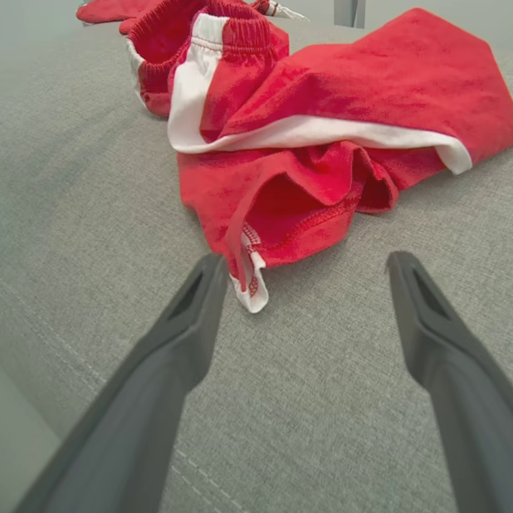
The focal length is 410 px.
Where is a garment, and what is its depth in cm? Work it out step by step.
Location: (310, 130)
Endpoints: (179, 173), (429, 13)
Size in pixels = sqrt((429 - 179)^2 + (173 - 13)^2) = 297 px
Actual size ≈ 15.9 cm
Distance from the camera = focal length * actual size / size in pixels = 410 * 15.9 / 297 = 21.9 cm
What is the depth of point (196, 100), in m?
0.217
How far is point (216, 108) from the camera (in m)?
0.217
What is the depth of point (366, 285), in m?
0.185
